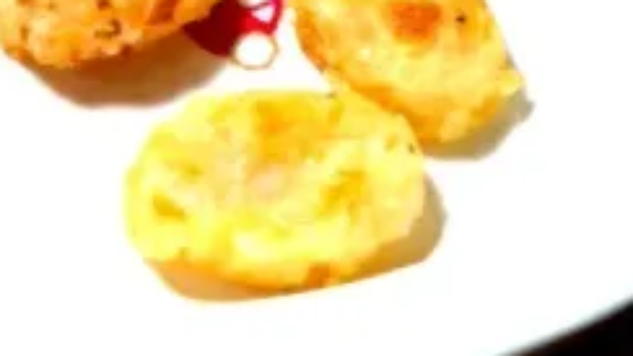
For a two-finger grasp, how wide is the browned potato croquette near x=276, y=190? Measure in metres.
Looks like 0.025 m.
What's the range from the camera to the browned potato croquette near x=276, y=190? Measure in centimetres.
The depth is 41.6 cm.
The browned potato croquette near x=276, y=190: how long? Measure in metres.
Probably 0.037 m.
